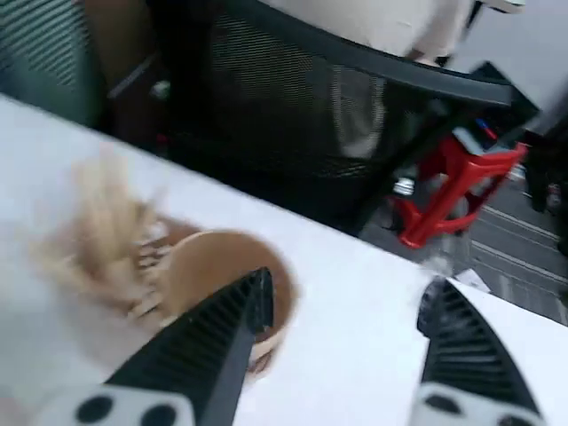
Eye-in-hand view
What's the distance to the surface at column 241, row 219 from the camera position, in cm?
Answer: 47
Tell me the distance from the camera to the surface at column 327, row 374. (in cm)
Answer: 38
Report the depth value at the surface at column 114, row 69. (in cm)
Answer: 133
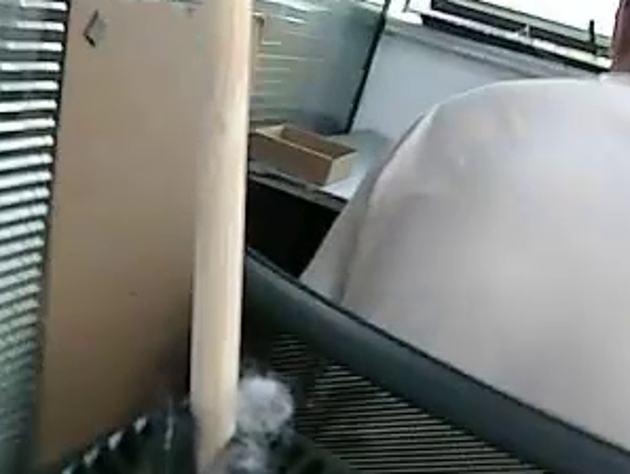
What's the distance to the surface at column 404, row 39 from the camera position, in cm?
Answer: 237
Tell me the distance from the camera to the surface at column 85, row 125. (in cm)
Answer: 112
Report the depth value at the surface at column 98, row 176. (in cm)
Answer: 117
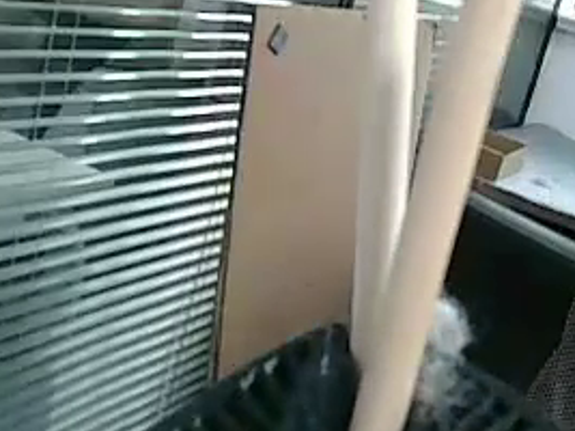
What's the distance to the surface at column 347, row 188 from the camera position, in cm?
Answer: 132
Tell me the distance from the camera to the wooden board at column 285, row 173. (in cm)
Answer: 121
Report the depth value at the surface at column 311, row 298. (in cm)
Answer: 132
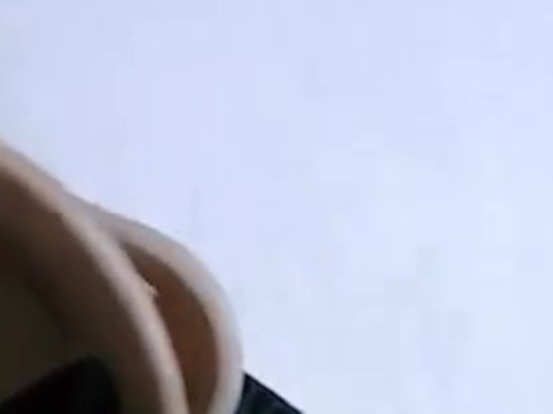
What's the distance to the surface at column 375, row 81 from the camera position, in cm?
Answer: 28
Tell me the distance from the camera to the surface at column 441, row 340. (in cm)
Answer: 27
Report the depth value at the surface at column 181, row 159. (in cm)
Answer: 27
